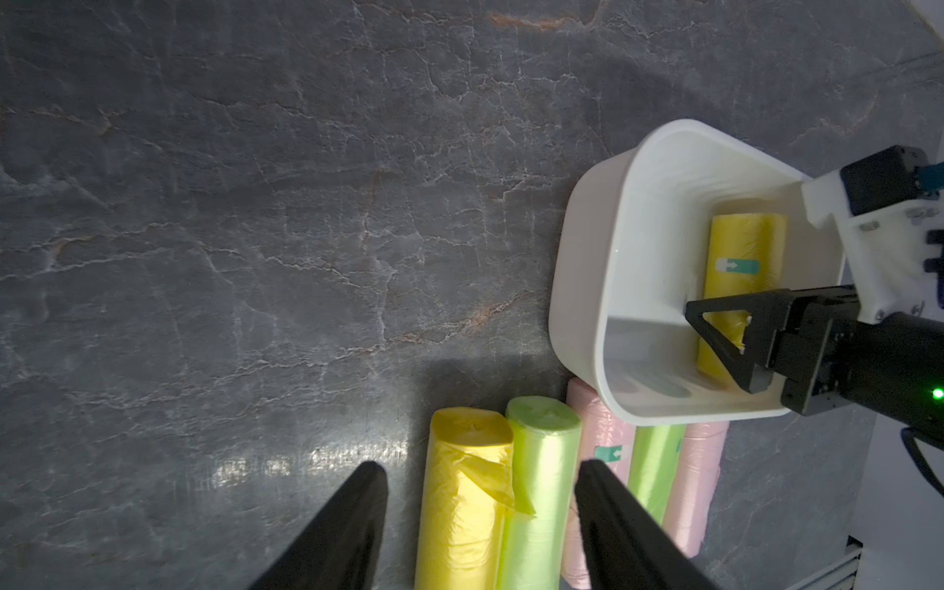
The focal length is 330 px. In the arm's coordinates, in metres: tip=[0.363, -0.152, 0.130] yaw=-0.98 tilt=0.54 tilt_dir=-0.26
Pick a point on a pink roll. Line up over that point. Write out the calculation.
Pink roll: at (607, 435)
Where the gripper would land: (396, 359)
Offset right in the image ~ 0.130 m
Offset up in the image ~ -0.054 m
Image right, in the arm's axes = (cos(yaw), sin(yaw)) = (cos(-0.98), sin(-0.98)) = (0.557, -0.830)
Image up, in the arm's axes = (-sin(yaw), cos(yaw)) = (0.830, 0.557)
Move = offset right * image right + offset up * image up = 0.130 * (0.557, -0.830) + (-0.054) * (0.830, 0.557) = (0.028, -0.138) m
Goal = tip + move = (0.363, -0.152) + (0.028, -0.138) = (0.391, -0.290) m
Length of the move = sqrt(0.028**2 + (-0.138)**2) = 0.141 m
Already lined up (within 0.02 m)? 0.141 >= 0.02, so no
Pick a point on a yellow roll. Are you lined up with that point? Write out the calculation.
Yellow roll: at (467, 484)
Where the gripper would land: (396, 359)
Offset right in the image ~ 0.028 m
Offset up in the image ~ -0.057 m
Image right, in the arm's axes = (cos(yaw), sin(yaw)) = (cos(-0.98), sin(-0.98)) = (0.557, -0.830)
Image up, in the arm's axes = (-sin(yaw), cos(yaw)) = (0.830, 0.557)
Move = offset right * image right + offset up * image up = 0.028 * (0.557, -0.830) + (-0.057) * (0.830, 0.557) = (-0.032, -0.055) m
Goal = tip + move = (0.363, -0.152) + (-0.032, -0.055) = (0.331, -0.207) m
Length of the move = sqrt((-0.032)**2 + (-0.055)**2) = 0.064 m
Lined up (within 0.02 m)? 0.064 >= 0.02, so no
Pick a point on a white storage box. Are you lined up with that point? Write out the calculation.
White storage box: at (647, 199)
Where the gripper would land: (396, 359)
Offset right in the image ~ 0.194 m
Offset up in the image ~ 0.097 m
Image right, in the arm's axes = (cos(yaw), sin(yaw)) = (cos(-0.98), sin(-0.98)) = (0.557, -0.830)
Image up, in the arm's axes = (-sin(yaw), cos(yaw)) = (0.830, 0.557)
Move = offset right * image right + offset up * image up = 0.194 * (0.557, -0.830) + 0.097 * (0.830, 0.557) = (0.189, -0.107) m
Goal = tip + move = (0.363, -0.152) + (0.189, -0.107) = (0.552, -0.259) m
Length of the move = sqrt(0.189**2 + (-0.107)**2) = 0.217 m
Lined up (within 0.02 m)? 0.217 >= 0.02, so no
